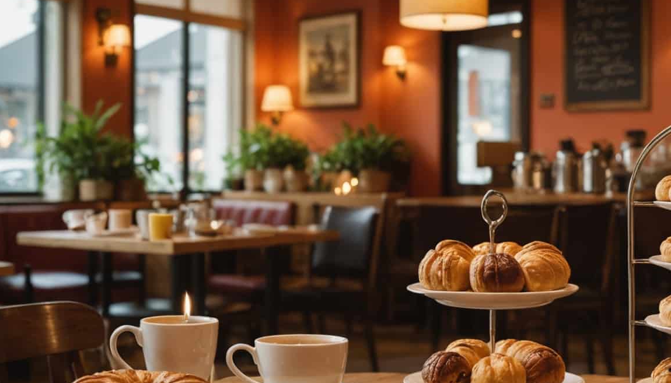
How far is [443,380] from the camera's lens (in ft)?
4.12

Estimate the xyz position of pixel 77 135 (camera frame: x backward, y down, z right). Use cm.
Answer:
(-705, -41, -186)

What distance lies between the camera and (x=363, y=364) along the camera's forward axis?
17.6 ft

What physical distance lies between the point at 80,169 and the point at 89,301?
67.8 inches

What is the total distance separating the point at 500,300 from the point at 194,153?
7680 millimetres

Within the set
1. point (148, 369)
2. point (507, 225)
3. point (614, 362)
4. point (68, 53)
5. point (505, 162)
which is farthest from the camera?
point (68, 53)

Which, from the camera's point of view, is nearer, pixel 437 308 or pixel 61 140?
pixel 437 308

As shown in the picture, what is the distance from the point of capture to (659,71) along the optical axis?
6.90 meters

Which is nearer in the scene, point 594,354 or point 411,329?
point 594,354

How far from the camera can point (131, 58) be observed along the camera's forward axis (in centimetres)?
819

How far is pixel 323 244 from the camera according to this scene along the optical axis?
512 centimetres

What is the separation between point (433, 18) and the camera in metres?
5.01

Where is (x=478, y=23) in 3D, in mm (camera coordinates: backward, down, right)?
(-4990, -891, 758)

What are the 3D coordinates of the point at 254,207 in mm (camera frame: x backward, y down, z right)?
(-6903, 118, -583)

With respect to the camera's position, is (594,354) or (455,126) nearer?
(594,354)

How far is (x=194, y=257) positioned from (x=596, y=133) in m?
3.90

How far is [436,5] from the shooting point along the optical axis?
4.63 m

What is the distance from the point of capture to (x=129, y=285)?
599 centimetres

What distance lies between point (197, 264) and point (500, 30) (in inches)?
173

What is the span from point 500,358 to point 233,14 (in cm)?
811

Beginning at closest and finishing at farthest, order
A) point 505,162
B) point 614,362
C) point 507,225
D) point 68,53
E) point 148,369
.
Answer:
point 148,369, point 507,225, point 614,362, point 505,162, point 68,53

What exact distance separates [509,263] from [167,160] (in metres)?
7.49

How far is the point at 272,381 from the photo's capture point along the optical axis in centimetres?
124
